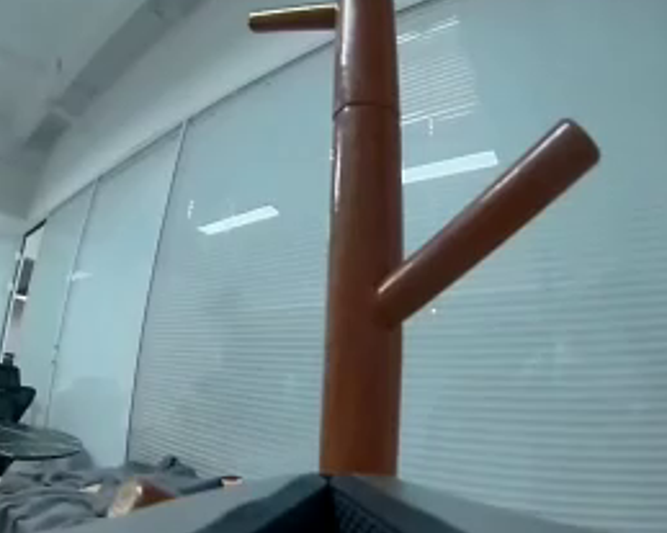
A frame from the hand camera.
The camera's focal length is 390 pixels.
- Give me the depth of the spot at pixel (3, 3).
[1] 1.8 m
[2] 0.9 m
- 1
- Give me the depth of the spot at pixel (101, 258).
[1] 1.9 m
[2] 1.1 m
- 1
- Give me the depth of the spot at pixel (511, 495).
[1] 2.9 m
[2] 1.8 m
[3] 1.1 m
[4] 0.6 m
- 4
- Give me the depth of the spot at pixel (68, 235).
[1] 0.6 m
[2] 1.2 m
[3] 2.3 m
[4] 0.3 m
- 3
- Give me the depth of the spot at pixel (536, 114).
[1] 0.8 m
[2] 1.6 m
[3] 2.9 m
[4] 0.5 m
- 1
